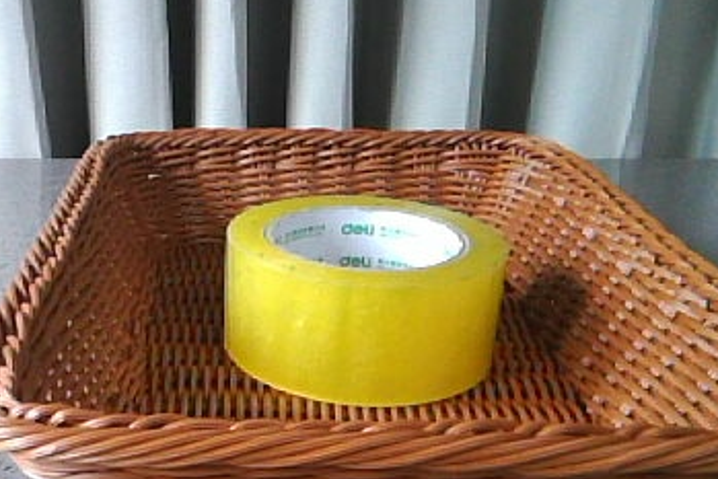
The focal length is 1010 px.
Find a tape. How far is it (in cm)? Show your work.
Location: (361, 299)
Edge pixels: (226, 283), (496, 317)
Size in pixels = sqrt((496 - 226)**2 + (317 - 283)**2) = 272 px
Actual size ~ 10.6 cm
Distance from the camera = focal length * actual size / size in pixels = 1010 * 10.6 / 272 = 39.4 cm
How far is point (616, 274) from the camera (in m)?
0.40
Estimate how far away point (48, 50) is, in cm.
74.7
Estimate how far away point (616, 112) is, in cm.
75.4
